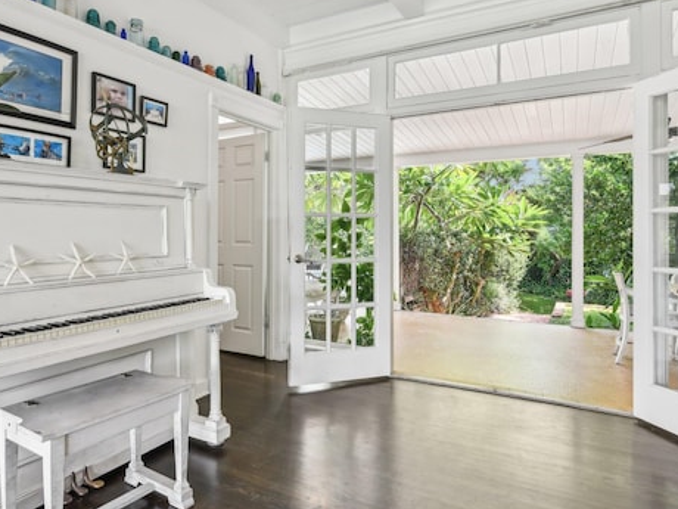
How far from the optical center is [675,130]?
2753mm

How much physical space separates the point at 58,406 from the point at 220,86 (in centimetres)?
231

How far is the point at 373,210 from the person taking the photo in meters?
3.59

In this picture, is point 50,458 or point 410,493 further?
point 410,493

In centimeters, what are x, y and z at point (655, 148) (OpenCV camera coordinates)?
(187, -64, 286)

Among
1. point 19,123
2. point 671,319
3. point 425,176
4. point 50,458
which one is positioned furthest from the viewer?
point 425,176

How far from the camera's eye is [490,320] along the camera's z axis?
661cm

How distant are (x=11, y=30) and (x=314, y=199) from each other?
6.82 ft

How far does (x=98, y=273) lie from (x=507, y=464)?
2.16 m

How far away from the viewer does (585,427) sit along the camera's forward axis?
2.89 m

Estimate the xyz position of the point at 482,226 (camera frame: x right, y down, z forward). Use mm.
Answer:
(2448, -494, 8108)

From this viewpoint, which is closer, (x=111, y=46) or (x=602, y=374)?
(x=111, y=46)

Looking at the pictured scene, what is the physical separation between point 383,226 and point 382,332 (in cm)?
82

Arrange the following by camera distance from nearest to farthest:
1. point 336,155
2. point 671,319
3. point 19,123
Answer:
1. point 19,123
2. point 671,319
3. point 336,155

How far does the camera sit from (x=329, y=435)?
263 centimetres

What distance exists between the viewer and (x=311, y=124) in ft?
11.2

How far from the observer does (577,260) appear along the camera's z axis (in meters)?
6.21

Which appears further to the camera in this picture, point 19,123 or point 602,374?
point 602,374

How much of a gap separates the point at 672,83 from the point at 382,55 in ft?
6.17

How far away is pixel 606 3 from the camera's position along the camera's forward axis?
2.93 meters

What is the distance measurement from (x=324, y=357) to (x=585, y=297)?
6513mm

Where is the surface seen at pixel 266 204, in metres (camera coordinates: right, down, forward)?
(-0.64, -0.44, 3.97)

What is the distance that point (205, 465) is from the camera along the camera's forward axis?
7.41 ft
